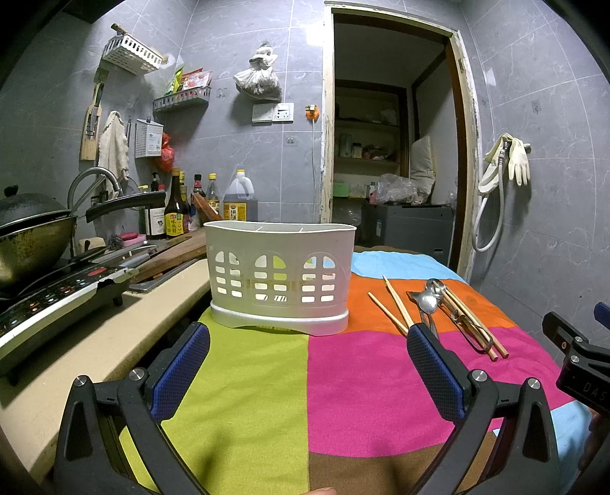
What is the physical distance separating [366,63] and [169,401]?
2378mm

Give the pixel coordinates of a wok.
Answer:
[34,240]

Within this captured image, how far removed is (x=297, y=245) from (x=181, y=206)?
0.700 meters

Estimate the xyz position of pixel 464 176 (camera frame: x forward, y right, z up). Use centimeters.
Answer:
(91.6, 78.3, 39.8)

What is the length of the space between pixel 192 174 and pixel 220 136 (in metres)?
0.206

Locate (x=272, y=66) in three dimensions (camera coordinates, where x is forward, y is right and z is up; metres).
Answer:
(0.760, -0.146, 0.833)

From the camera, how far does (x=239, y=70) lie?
76.7 cm

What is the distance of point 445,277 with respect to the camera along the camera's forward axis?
0.450m

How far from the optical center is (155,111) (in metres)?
0.735

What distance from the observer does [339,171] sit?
212.2 cm

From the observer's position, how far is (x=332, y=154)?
0.910 m

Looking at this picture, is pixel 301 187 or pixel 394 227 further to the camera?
pixel 394 227

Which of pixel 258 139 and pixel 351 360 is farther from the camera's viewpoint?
pixel 258 139

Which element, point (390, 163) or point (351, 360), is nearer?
point (351, 360)

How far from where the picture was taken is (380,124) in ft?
6.282

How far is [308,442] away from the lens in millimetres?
128

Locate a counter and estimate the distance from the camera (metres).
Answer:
(114, 324), 0.229 metres

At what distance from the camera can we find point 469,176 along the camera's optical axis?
2.874ft

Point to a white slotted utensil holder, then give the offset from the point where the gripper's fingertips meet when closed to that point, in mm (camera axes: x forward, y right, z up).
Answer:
[280,272], offset (126, -28, 18)

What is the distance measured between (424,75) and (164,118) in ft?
6.448
